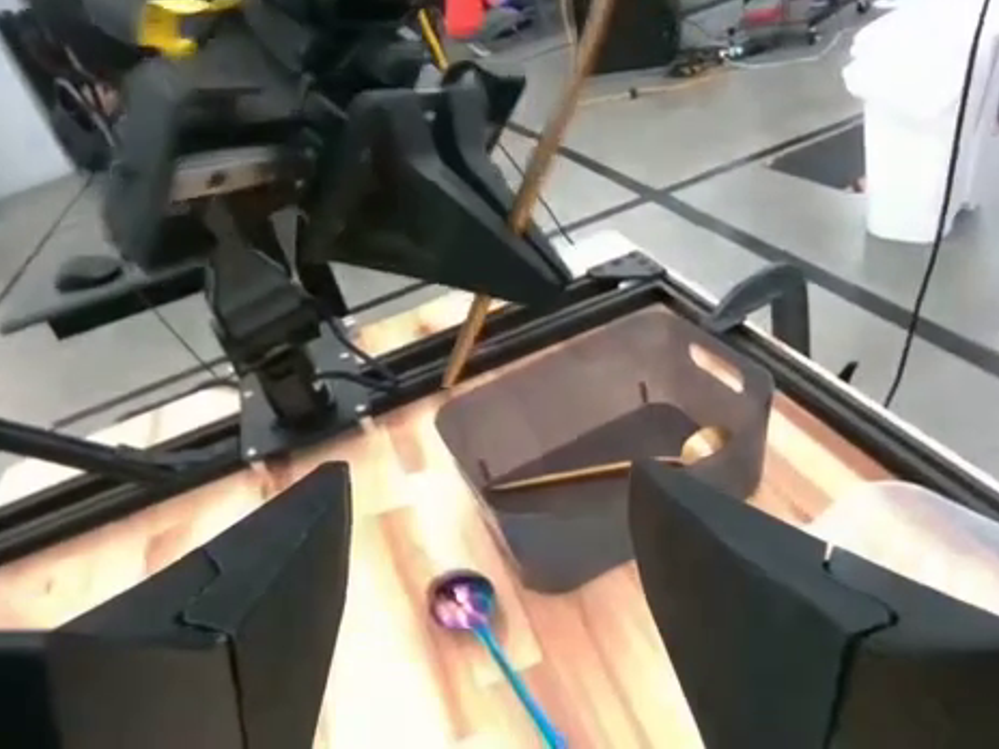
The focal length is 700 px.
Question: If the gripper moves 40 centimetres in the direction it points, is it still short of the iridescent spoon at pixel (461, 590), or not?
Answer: no

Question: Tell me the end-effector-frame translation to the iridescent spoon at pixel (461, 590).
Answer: 0.7 centimetres to the right, 24.7 centimetres down, 28.4 centimetres forward

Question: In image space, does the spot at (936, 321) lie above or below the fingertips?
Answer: above

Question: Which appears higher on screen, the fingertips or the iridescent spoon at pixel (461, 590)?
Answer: the fingertips

